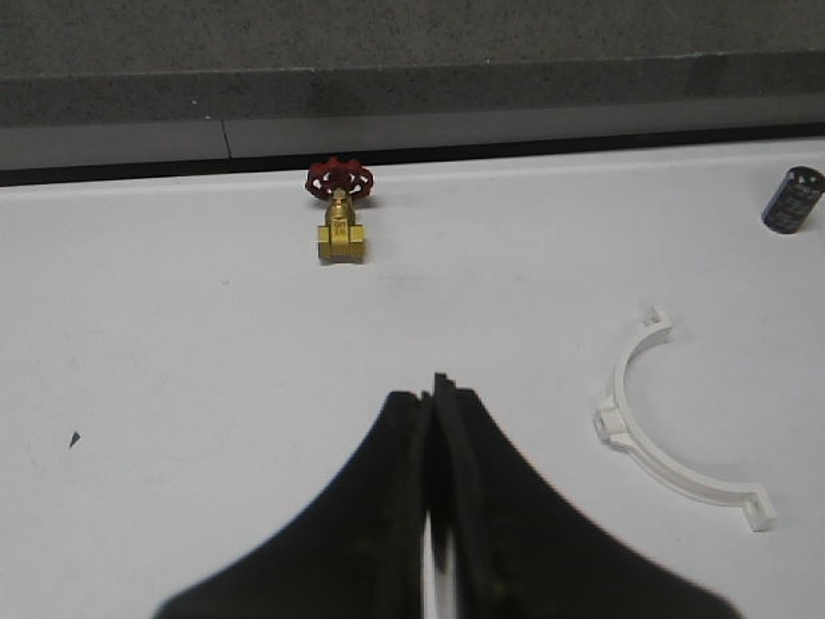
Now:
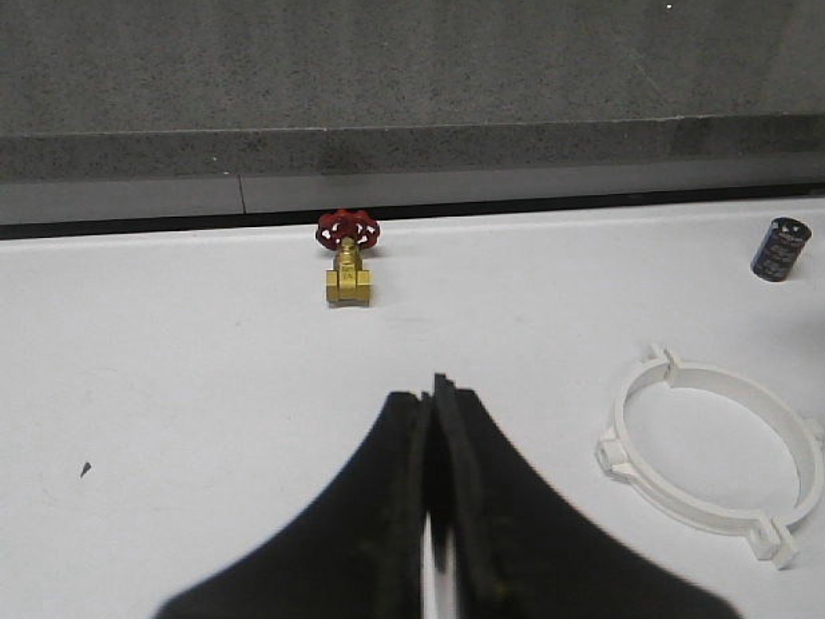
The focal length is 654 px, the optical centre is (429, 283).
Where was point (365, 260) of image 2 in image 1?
[358, 211]
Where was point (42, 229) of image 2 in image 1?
[16, 175]
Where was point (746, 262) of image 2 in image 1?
[757, 212]
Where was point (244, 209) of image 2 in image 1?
[229, 153]
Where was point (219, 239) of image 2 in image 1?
[204, 187]
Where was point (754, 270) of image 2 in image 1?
[765, 222]
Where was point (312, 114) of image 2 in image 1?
[298, 51]
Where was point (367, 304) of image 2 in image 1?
[360, 260]
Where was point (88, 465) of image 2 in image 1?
[77, 435]
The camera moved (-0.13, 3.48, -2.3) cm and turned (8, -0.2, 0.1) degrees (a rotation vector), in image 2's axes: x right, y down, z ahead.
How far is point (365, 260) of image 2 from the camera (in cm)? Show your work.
Match in image 1: (358, 211)
Lens distortion: small
With the camera's turn undone = (358, 211) rotated by (-8, 0.2, -0.1) degrees = (361, 303)
Parallax in y = 303 - 260 = 43 px
Pixels from centre = 303 - 283 = 20 px
Depth = (focal length * move down - pixels from centre * move ahead) / parallax = (654 * 3.48 - 20 * (-2.3)) / 43 = (2275.92 - (-46)) / 43 = 2321.92 / 43 = 54.0 cm
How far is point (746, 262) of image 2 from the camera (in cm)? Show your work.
Match in image 1: (757, 212)
Lens distortion: small
With the camera's turn undone = (757, 212) rotated by (-8, 0.2, -0.1) degrees = (758, 303)
Parallax in y = 303 - 262 = 41 px
Pixels from centre = 303 - 283 = 20 px
Depth = (focal length * move down - pixels from centre * move ahead) / parallax = (654 * 3.48 - 20 * (-2.3)) / 41 = (2275.92 - (-46)) / 41 = 2321.92 / 41 = 56.6 cm
